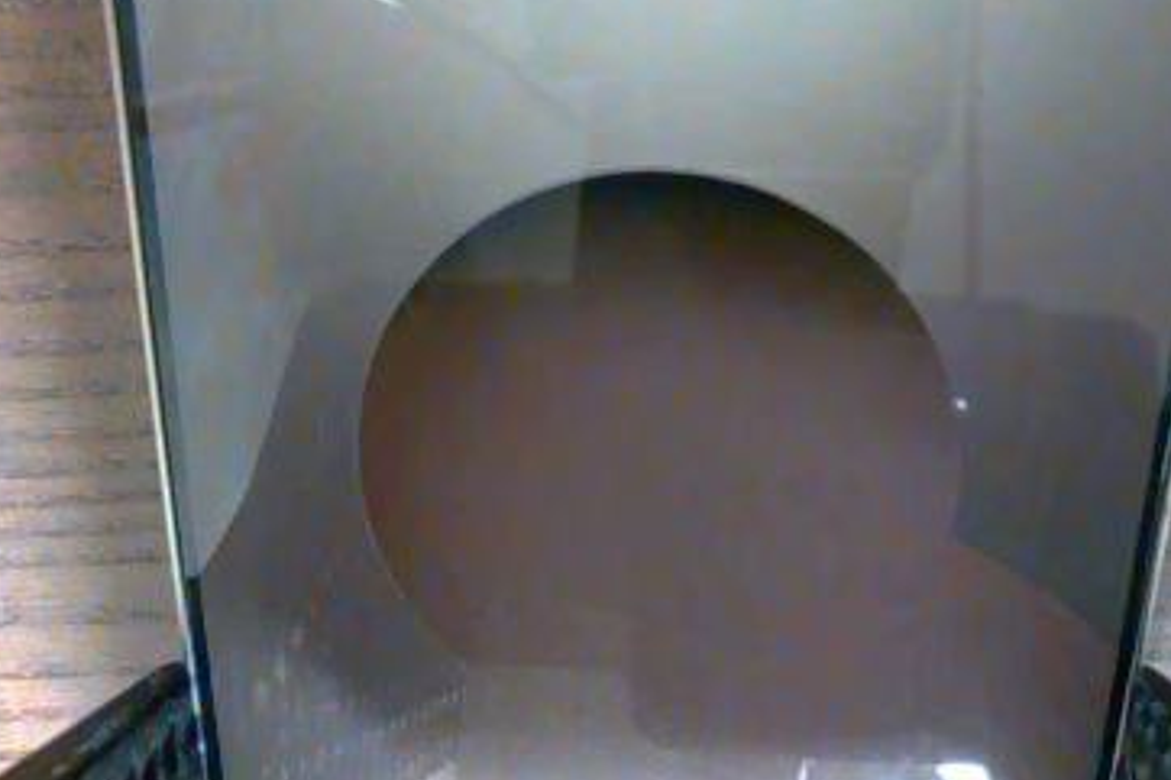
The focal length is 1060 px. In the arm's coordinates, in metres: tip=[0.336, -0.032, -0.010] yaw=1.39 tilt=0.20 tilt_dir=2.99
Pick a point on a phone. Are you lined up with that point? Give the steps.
Phone: at (674, 257)
Spot straight below the gripper: (671, 726)
Offset right in the image ≈ 0.000 m
Offset up in the image ≈ 0.045 m
Image right, in the arm's axes = (cos(yaw), sin(yaw)) = (cos(1.39), sin(1.39)) = (0.180, 0.984)
Image up, in the arm's axes = (-sin(yaw), cos(yaw)) = (-0.984, 0.180)
Move = offset right * image right + offset up * image up = 0.000 * (0.180, 0.984) + 0.045 * (-0.984, 0.180) = (-0.044, 0.008) m
Goal = tip + move = (0.336, -0.032) + (-0.044, 0.008) = (0.292, -0.024) m
Distance to move = sqrt((-0.044)^2 + 0.008^2) = 0.045 m
Lined up (within 0.02 m)? 0.045 >= 0.02, so no
